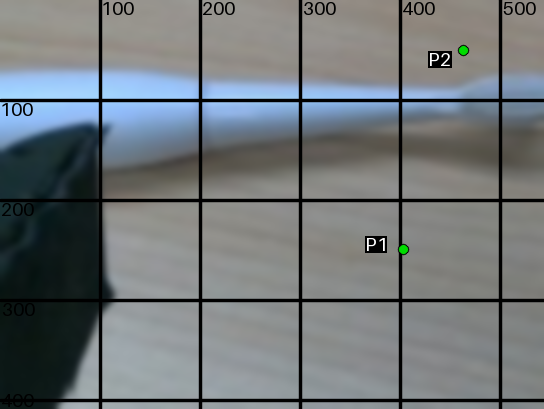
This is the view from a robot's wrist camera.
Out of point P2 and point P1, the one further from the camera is point P2.
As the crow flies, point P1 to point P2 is 2.4in.
